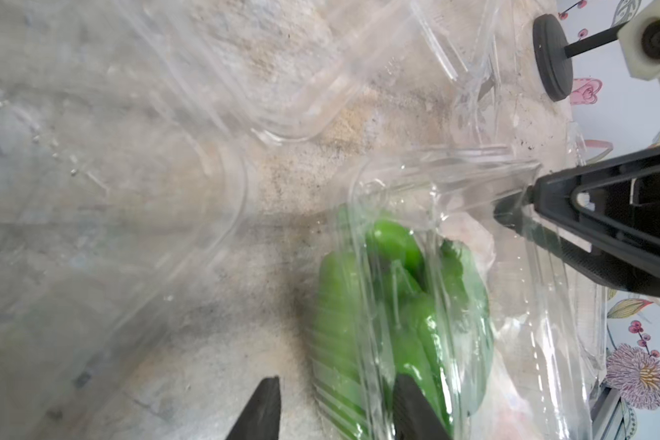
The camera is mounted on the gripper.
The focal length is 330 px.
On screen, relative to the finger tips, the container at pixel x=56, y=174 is higher.
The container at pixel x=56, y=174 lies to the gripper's left.
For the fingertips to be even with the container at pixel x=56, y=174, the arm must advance 3 cm.
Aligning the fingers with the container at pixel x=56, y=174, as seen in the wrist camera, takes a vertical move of 5 cm up.
